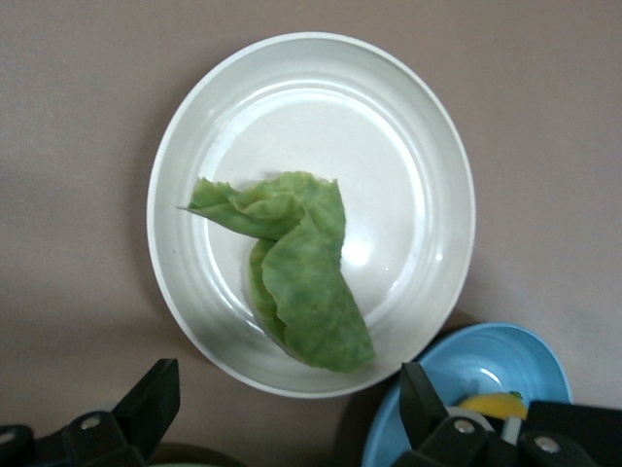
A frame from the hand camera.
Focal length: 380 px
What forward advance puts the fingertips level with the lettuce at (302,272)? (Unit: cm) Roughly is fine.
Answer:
3 cm forward.
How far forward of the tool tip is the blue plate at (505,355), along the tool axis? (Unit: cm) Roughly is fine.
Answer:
About 12 cm along the axis.
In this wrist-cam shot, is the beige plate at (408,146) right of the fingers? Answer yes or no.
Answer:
yes
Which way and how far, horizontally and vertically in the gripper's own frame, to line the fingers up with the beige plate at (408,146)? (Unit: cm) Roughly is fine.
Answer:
Shift 7 cm right and 11 cm up.
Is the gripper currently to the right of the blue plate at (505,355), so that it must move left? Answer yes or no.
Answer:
no
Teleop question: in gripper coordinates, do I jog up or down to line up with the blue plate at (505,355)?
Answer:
Shift down.
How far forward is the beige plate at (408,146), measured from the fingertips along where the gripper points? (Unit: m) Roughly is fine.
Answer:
0.09 m or so.
